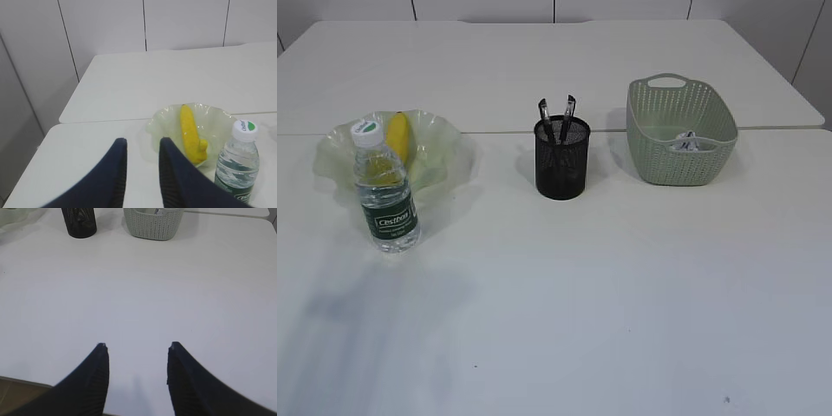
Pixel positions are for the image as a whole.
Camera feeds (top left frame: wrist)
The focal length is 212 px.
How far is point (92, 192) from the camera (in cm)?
6.8
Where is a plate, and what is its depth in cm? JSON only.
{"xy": [162, 123], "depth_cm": 55.3}
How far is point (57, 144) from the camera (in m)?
0.569
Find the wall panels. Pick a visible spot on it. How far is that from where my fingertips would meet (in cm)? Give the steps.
Where the fingertips would meet: pixel (143, 153), depth ≈ 12.0 cm
Wall panels: pixel (108, 30), depth ≈ 108.8 cm
Forward = object depth − fingertip depth = 108.8 − 12.0 = 96.8 cm
Right of the fingertips ≈ -15.9 cm
Down from the fingertips ≈ -37.4 cm
Distance = √(forward² + right² + down²) = √(96.8² + (-15.9)² + (-37.4)²) = 105.0 cm
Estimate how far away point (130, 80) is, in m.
0.857
